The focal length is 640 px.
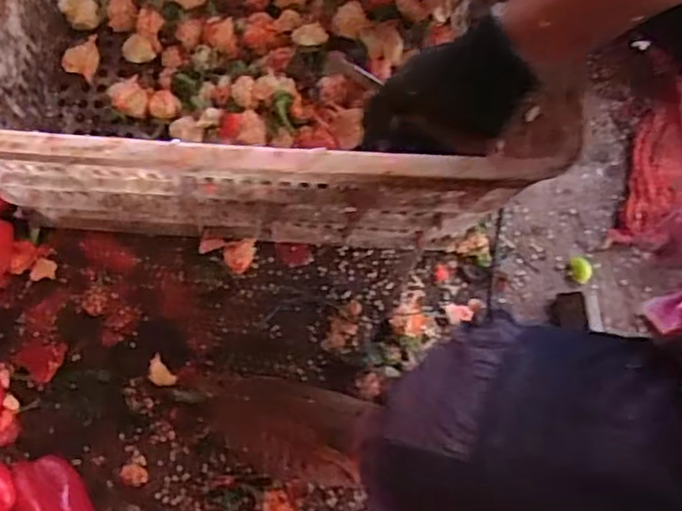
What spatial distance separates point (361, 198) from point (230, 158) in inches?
5.85

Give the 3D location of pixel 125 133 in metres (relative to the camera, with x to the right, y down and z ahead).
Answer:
(-0.257, -0.145, 0.726)

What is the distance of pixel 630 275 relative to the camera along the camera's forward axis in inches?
30.85

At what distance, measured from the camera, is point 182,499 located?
2.184ft

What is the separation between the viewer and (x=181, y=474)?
0.670 m

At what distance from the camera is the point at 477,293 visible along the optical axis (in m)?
0.757

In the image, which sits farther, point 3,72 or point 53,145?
point 3,72

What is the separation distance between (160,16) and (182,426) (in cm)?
45.9

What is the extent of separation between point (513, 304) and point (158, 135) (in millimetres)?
445

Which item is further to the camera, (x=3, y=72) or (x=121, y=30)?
(x=121, y=30)

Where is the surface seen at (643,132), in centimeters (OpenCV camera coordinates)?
(35.5, -15.1, 80.8)

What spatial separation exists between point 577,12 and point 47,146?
361 millimetres

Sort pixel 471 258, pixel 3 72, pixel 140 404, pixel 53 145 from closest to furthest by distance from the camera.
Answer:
pixel 53 145
pixel 3 72
pixel 140 404
pixel 471 258

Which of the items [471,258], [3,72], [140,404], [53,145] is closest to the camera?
[53,145]

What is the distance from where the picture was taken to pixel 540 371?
0.991ft

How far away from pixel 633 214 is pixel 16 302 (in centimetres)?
70.2

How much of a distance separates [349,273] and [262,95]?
219 millimetres

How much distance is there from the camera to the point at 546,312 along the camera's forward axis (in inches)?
29.64

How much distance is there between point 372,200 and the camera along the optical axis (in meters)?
0.562

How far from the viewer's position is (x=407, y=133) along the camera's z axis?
49.4cm

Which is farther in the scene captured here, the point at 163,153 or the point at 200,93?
the point at 200,93

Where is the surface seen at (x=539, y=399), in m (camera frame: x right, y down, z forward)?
(0.081, 0.058, 0.292)

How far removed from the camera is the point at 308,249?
727 mm
